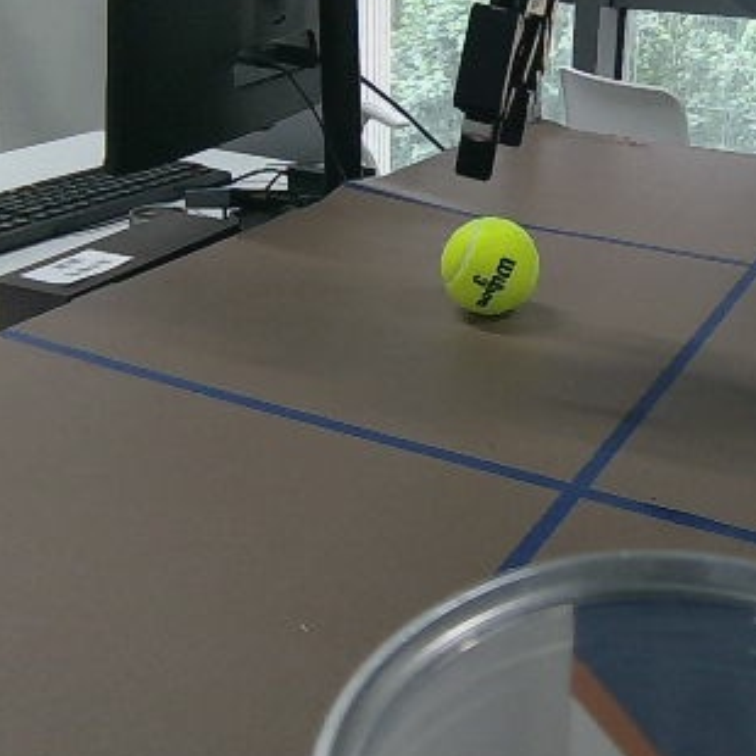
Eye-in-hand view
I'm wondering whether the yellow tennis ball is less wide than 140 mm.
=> Yep
